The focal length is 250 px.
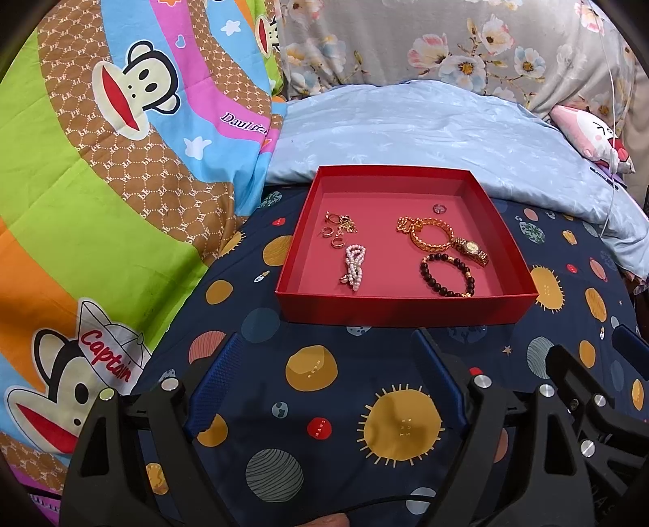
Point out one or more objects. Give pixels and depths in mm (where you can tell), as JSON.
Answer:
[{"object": "dark bead bracelet", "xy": [445, 276]}, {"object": "gold chain bracelet", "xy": [429, 235]}, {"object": "tiny ring", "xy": [440, 208]}, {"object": "gold watch", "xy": [470, 249], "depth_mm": 259}, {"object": "bunched pearl strand", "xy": [353, 268]}, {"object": "open red box", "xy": [405, 313], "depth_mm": 199}]

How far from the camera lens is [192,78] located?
0.37 metres

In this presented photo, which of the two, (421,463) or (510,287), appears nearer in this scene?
(421,463)

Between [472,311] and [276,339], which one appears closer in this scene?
[472,311]

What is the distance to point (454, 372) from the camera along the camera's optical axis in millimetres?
73

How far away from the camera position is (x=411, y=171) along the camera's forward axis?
13.50 inches

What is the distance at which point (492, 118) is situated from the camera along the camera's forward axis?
0.63 meters

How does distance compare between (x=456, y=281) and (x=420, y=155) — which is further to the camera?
(x=420, y=155)

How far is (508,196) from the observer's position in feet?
1.07

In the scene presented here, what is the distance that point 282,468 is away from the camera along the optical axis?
5.64 inches

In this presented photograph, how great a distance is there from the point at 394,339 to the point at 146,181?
367 mm

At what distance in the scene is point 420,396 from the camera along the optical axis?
173 millimetres

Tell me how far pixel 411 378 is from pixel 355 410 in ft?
0.17

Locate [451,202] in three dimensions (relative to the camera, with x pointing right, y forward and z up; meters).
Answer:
(0.196, 0.345, 0.095)

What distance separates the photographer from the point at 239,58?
486 mm

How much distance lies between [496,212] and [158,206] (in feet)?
1.43

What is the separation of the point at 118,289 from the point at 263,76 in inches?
26.70

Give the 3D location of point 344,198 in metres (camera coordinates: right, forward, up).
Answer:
(0.029, 0.373, 0.099)
